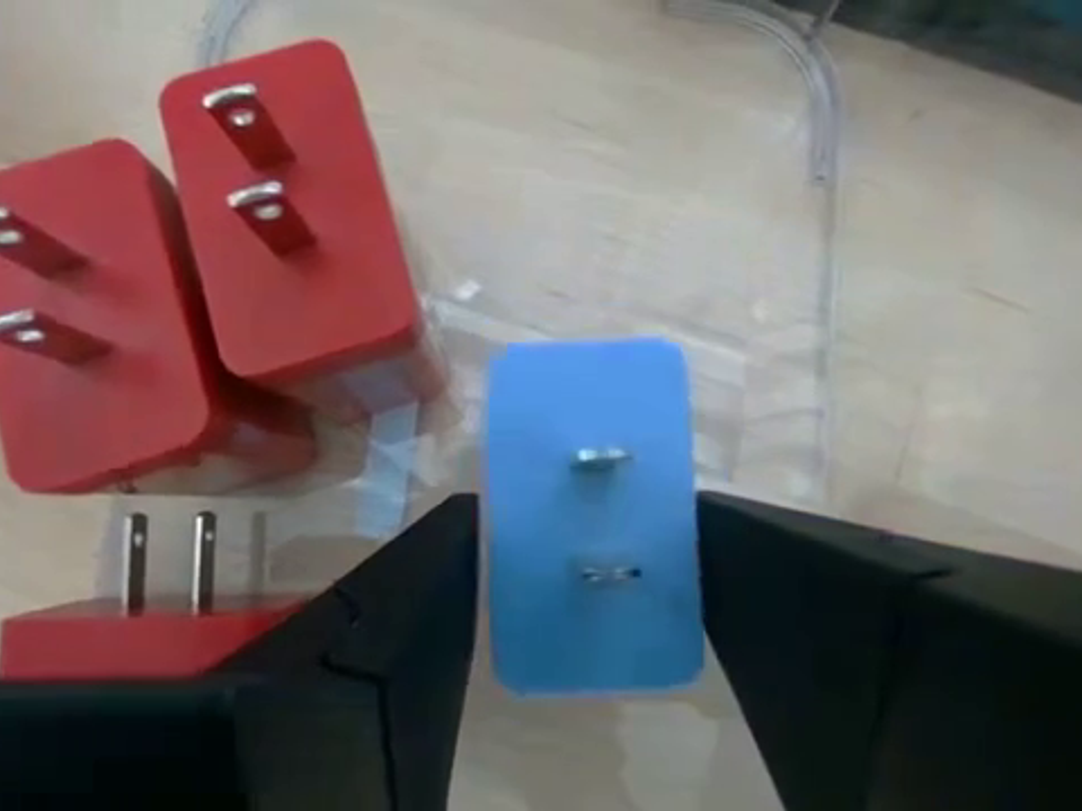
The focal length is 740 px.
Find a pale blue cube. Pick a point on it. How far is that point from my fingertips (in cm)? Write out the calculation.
Where the fingertips would meet: pixel (596, 530), depth ≈ 10.9 cm
Pale blue cube: pixel (587, 517), depth ≈ 9.0 cm
Ahead = object depth - fingertip depth = 9.0 - 10.9 = -1.9 cm
Right of the fingertips ≈ -0.3 cm
Down from the fingertips ≈ -0.5 cm
Straight-line distance = √(ahead² + right² + down²) = √((-1.9)² + (-0.3)² + (-0.5)²) = 2.0 cm
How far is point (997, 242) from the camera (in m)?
0.163
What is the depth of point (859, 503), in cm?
15.5
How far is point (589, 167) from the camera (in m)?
0.164
